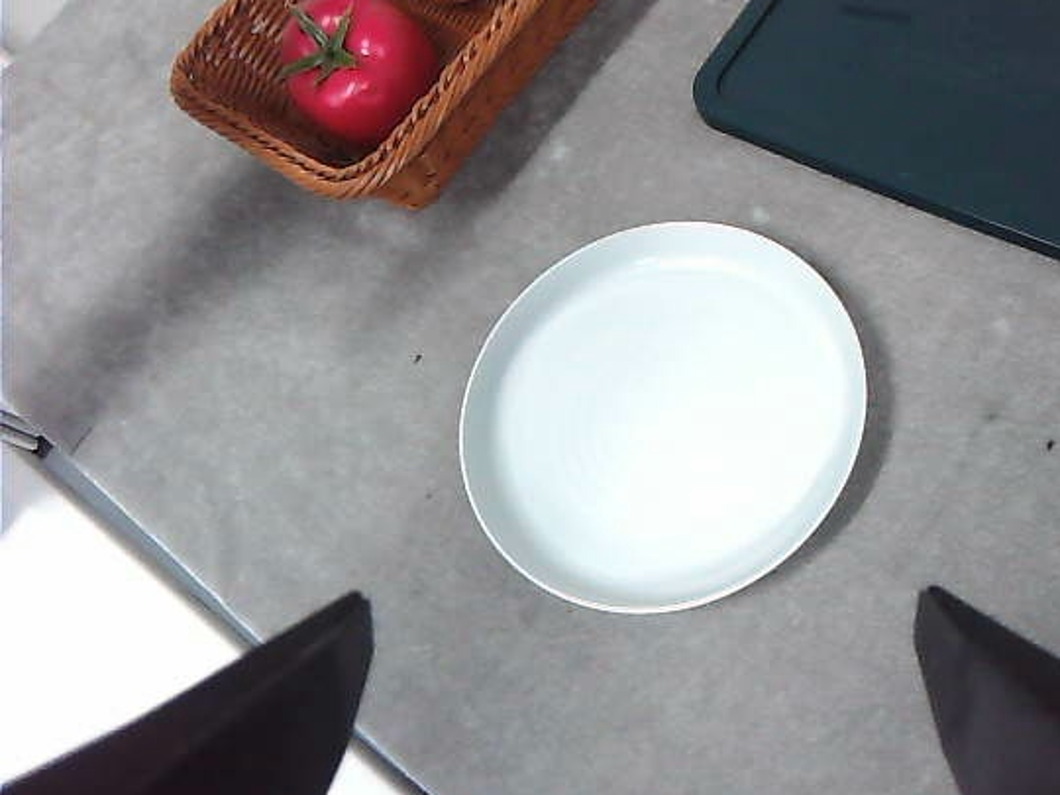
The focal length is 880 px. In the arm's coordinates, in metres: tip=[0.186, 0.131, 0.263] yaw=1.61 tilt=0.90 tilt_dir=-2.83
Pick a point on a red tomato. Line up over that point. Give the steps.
Red tomato: at (358, 57)
Where the gripper would land: (855, 778)
Gap right in the image ≈ -0.203 m
Gap up in the image ≈ 0.337 m
Image right, in the arm's axes = (cos(yaw), sin(yaw)) = (cos(1.61), sin(1.61)) = (-0.039, 0.999)
Image up, in the arm's axes = (-sin(yaw), cos(yaw)) = (-0.999, -0.039)
Move = gap right × image right + gap up × image up = -0.203 × (-0.039, 0.999) + 0.337 × (-0.999, -0.039) = (-0.329, -0.216) m
Target = tip + move = (0.186, 0.131) + (-0.329, -0.216) = (-0.143, -0.085) m
Distance to move = √((-0.329)² + (-0.216)²) = 0.394 m
Lined up already (within 0.02 m)? 0.394 ≥ 0.02, so no
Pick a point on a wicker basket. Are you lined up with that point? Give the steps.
Wicker basket: at (423, 144)
Where the gripper would land: (855, 778)
Gap right in the image ≈ -0.172 m
Gap up in the image ≈ 0.289 m
Image right, in the arm's axes = (cos(yaw), sin(yaw)) = (cos(1.61), sin(1.61)) = (-0.039, 0.999)
Image up, in the arm's axes = (-sin(yaw), cos(yaw)) = (-0.999, -0.039)
Move = gap right × image right + gap up × image up = -0.172 × (-0.039, 0.999) + 0.289 × (-0.999, -0.039) = (-0.282, -0.183) m
Target = tip + move = (0.186, 0.131) + (-0.282, -0.183) = (-0.096, -0.052) m
Distance to move = √((-0.282)² + (-0.183)²) = 0.336 m
Lined up (within 0.02 m)? 0.336 ≥ 0.02, so no
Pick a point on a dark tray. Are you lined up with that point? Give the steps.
Dark tray: at (992, 103)
Where the gripper would land: (855, 778)
Gap right in the image ≈ 0.095 m
Gap up in the image ≈ 0.288 m
Image right, in the arm's axes = (cos(yaw), sin(yaw)) = (cos(1.61), sin(1.61)) = (-0.039, 0.999)
Image up, in the arm's axes = (-sin(yaw), cos(yaw)) = (-0.999, -0.039)
Move = gap right × image right + gap up × image up = 0.095 × (-0.039, 0.999) + 0.288 × (-0.999, -0.039) = (-0.291, 0.084) m
Target = tip + move = (0.186, 0.131) + (-0.291, 0.084) = (-0.105, 0.215) m
Distance to move = √((-0.291)² + 0.084²) = 0.303 m
Lined up (within 0.02 m)? 0.303 ≥ 0.02, so no
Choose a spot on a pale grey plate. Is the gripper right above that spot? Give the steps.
Pale grey plate: at (664, 415)
Where the gripper would land: (855, 778)
Gap right in the image ≈ -0.067 m
Gap up in the image ≈ 0.154 m
Image right, in the arm's axes = (cos(yaw), sin(yaw)) = (cos(1.61), sin(1.61)) = (-0.039, 0.999)
Image up, in the arm's axes = (-sin(yaw), cos(yaw)) = (-0.999, -0.039)
Move = gap right × image right + gap up × image up = -0.067 × (-0.039, 0.999) + 0.154 × (-0.999, -0.039) = (-0.151, -0.073) m
Target = tip + move = (0.186, 0.131) + (-0.151, -0.073) = (0.035, 0.058) m
Distance to move = √((-0.151)² + (-0.073)²) = 0.168 m
Lined up (within 0.02 m)? 0.168 ≥ 0.02, so no
